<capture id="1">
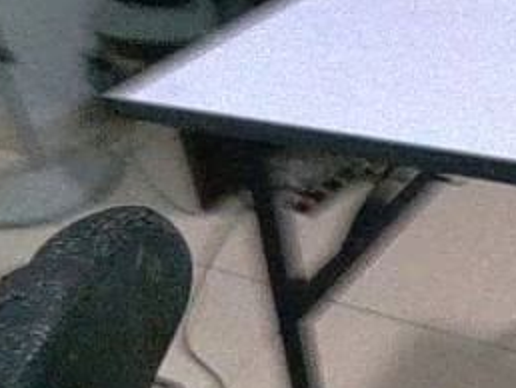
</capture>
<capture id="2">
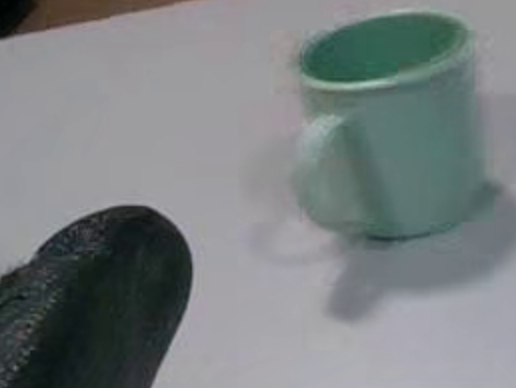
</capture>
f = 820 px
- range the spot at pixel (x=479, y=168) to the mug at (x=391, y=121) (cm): 6.1
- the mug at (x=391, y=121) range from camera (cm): 31.7
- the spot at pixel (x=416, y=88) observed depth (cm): 31.2
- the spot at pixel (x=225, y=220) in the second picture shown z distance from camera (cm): 41.0
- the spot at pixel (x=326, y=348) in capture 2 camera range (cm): 31.4
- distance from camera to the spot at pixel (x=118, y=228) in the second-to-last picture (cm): 9.0
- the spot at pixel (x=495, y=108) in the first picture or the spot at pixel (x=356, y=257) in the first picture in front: spot at pixel (x=495, y=108) in the first picture
